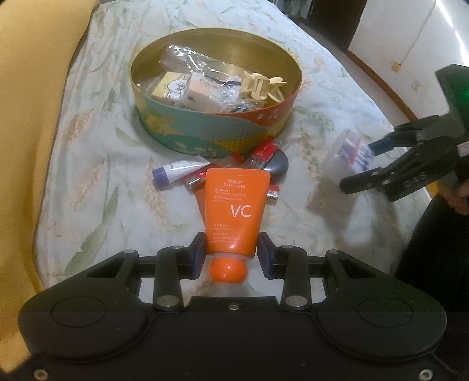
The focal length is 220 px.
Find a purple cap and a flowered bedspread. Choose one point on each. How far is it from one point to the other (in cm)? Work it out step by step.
Purple cap: pixel (160, 179), depth ~ 25.7 cm
Flowered bedspread: pixel (103, 205), depth ~ 24.1 cm
Difference across the image ~ 8.2 cm
Depth difference = 25.7 - 24.1 = 1.6 cm
Total distance = sqrt(difference across the image**2 + depth difference**2) = sqrt(8.2**2 + 1.6**2) = 8.4 cm
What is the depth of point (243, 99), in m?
0.333
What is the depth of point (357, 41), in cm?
171.5
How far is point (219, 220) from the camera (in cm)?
14.9
